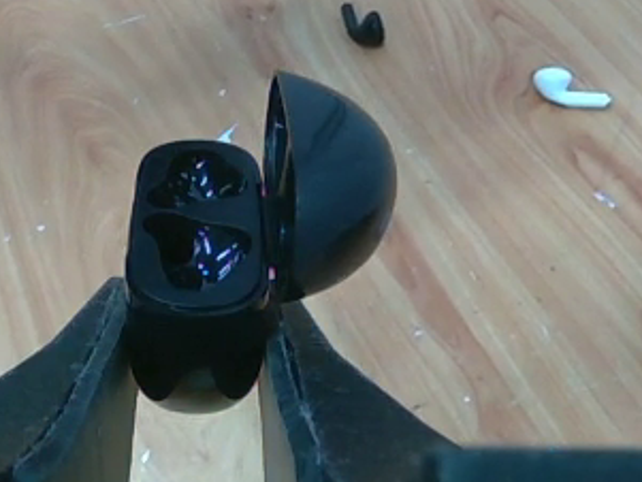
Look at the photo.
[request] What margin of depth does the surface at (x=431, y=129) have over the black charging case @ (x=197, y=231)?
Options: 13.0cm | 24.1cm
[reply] 24.1cm
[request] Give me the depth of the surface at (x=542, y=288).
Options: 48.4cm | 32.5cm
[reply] 32.5cm
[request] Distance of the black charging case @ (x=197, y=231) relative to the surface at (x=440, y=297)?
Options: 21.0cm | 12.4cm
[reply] 21.0cm
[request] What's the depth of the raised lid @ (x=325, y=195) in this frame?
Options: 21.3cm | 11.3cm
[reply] 11.3cm
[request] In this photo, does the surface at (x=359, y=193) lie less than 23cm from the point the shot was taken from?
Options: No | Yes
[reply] Yes
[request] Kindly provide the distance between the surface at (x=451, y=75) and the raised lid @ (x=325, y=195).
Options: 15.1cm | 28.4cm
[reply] 28.4cm
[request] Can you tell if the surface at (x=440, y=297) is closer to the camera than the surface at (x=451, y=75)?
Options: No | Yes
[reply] Yes
